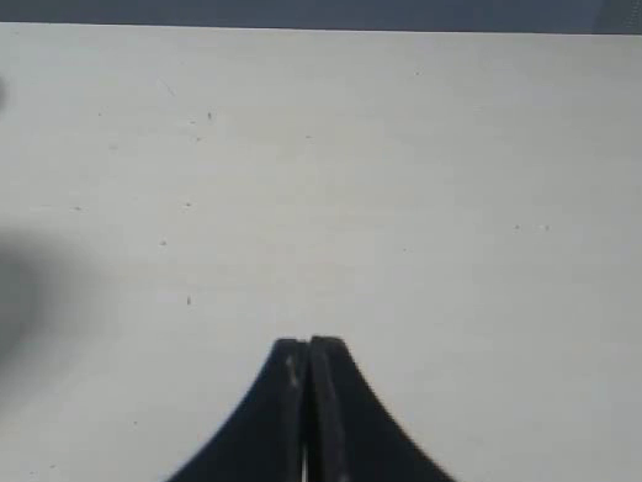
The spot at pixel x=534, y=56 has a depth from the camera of sixty centimetres.
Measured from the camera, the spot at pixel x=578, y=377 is thirty-two centimetres away.
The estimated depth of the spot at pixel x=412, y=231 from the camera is forty centimetres.
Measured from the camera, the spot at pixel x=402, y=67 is fifty-seven centimetres away.
